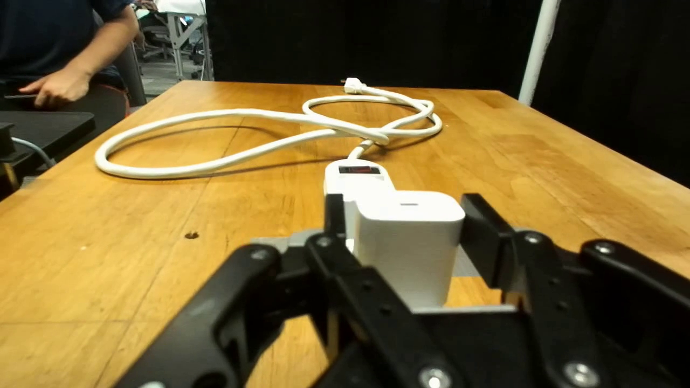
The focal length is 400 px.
Find the distance between the point at (x=672, y=123) and the camera. Tell me briefly. I'd estimate 508 millimetres.
Camera-to-person range? Tell me briefly. It may not be in the frame, in which case answer 'NOT_FOUND'. Depth: 1093 millimetres.
For the point at (x=228, y=223) and the point at (x=399, y=70), which is farther from the camera? Tell me briefly. I'd go with the point at (x=399, y=70).
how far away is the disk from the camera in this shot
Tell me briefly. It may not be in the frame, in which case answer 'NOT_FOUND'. NOT_FOUND
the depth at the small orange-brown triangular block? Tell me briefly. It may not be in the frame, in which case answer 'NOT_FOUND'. NOT_FOUND
